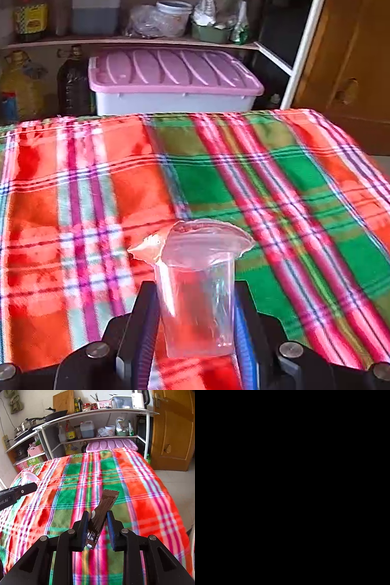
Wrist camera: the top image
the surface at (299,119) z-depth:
37 cm
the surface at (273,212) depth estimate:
25 cm
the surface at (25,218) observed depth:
20 cm
